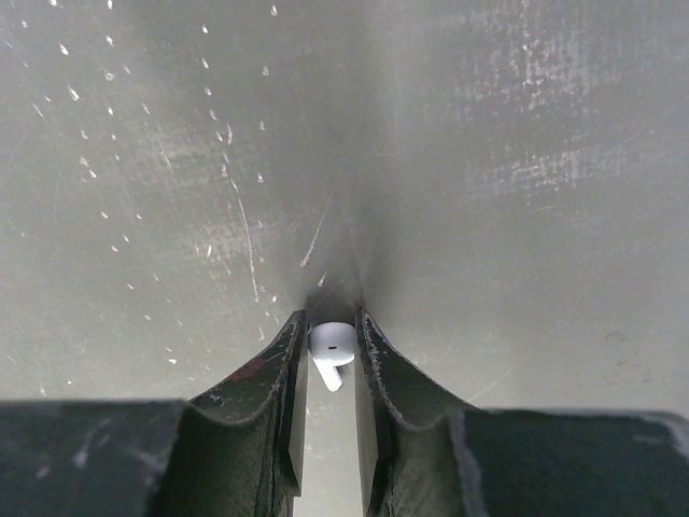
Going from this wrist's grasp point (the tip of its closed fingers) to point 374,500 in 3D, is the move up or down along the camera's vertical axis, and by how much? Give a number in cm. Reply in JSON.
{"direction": "down", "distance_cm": 1.7}

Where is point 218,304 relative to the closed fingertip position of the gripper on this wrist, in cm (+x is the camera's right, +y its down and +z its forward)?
(-4.3, -0.5, 0.7)

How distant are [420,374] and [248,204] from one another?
0.253 ft

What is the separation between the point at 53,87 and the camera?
12.4 cm

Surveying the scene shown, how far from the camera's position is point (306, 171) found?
0.419 feet

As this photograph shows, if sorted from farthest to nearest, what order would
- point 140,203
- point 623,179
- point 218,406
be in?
point 140,203, point 623,179, point 218,406

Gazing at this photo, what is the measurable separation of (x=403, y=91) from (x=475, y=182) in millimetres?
34

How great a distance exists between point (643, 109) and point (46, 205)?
0.607ft

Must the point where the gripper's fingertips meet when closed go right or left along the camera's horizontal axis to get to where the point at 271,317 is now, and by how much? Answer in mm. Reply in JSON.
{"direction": "left", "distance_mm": 23}

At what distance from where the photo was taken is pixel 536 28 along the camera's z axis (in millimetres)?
104

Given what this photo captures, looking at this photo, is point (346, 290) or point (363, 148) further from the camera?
point (346, 290)

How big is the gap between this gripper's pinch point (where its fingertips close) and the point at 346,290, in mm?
12

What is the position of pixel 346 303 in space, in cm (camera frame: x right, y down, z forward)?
(0.1, 1.5, 14.9)

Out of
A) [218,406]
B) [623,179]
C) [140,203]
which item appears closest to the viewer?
[218,406]

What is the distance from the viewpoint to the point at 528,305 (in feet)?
0.463

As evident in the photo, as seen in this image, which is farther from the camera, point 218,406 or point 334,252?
point 334,252

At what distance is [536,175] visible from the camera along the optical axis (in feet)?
0.396

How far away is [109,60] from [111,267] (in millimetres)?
71

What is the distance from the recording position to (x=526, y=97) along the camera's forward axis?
11.1 centimetres

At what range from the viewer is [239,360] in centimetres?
16.8

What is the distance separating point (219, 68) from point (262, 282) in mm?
69

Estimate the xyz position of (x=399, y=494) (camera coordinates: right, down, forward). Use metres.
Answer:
(0.008, 0.032, 0.058)

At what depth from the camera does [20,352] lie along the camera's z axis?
0.180 meters

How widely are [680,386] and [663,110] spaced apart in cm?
10.1

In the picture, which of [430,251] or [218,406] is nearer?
[218,406]

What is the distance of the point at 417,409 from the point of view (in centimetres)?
7.0

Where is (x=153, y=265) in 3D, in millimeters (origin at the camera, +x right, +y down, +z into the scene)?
(-68, 1, 151)
